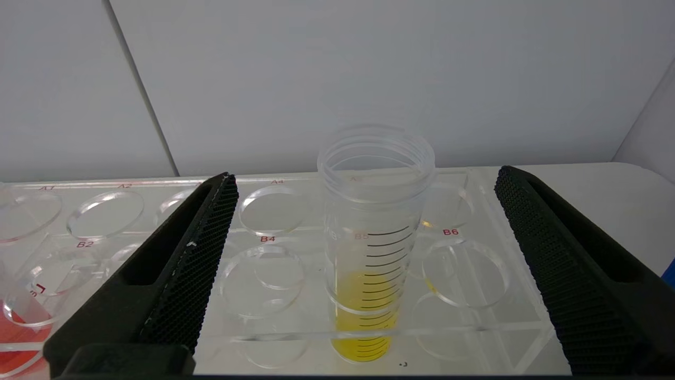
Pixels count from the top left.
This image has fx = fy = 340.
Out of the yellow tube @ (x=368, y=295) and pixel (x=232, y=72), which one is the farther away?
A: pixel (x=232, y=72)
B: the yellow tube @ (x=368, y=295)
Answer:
A
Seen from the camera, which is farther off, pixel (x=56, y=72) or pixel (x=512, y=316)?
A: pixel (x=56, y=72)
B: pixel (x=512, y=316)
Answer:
A
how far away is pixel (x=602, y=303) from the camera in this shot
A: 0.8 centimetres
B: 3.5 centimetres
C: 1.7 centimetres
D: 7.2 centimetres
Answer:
D
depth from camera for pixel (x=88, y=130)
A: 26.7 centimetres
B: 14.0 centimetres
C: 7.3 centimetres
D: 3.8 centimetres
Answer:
A
